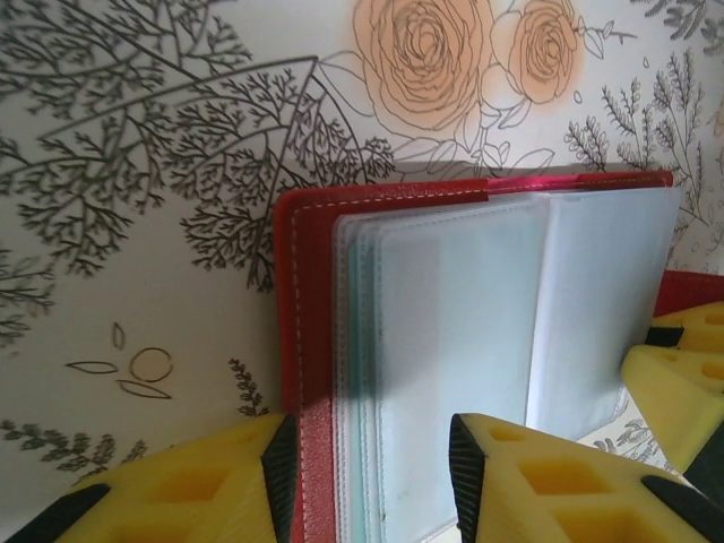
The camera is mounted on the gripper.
Which is more close to camera, the spot at pixel (445, 466) or the spot at pixel (419, 281)?
Measured from the camera, the closer of the spot at pixel (445, 466) and the spot at pixel (419, 281) is the spot at pixel (419, 281).
Need depth of the cover located at (307, 339) from the camera. A rough figure will do.
The cover located at (307, 339) lies at roughly 9cm from the camera.
farther from camera: the spot at pixel (474, 152) or the spot at pixel (658, 183)?
Of the spot at pixel (474, 152) and the spot at pixel (658, 183), the camera is farther from the spot at pixel (658, 183).
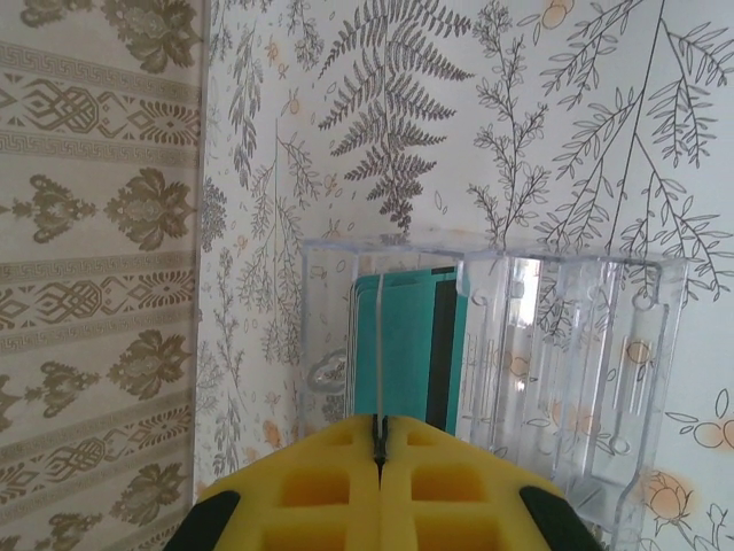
Need depth of the tray located at (574, 346) from the camera. A rough figure will do.
The tray located at (574, 346) lies at roughly 19cm from the camera.
farther from camera: the spot at pixel (385, 427) or the spot at pixel (523, 231)?
Of the spot at pixel (385, 427) and the spot at pixel (523, 231), the camera is farther from the spot at pixel (523, 231).
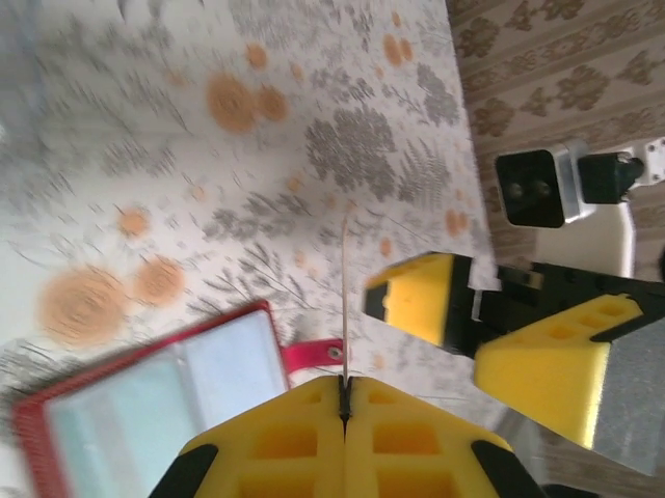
Need depth of the spot at pixel (594, 63) from the camera. A rough figure will do.
The spot at pixel (594, 63) lies at roughly 60cm from the camera.
farther from camera: the spot at pixel (315, 398) or the spot at pixel (422, 234)?
Of the spot at pixel (315, 398) and the spot at pixel (422, 234), the camera is farther from the spot at pixel (422, 234).
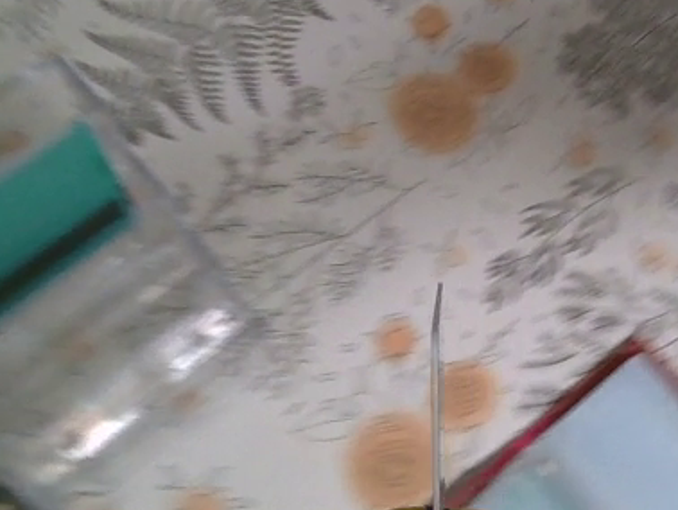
Need depth of the spot at pixel (225, 47) from the camera. A rough figure will do.
The spot at pixel (225, 47) lies at roughly 36cm from the camera.
farther from camera: the spot at pixel (47, 347) or the spot at pixel (467, 49)?
Of the spot at pixel (47, 347) and the spot at pixel (467, 49), the camera is farther from the spot at pixel (467, 49).
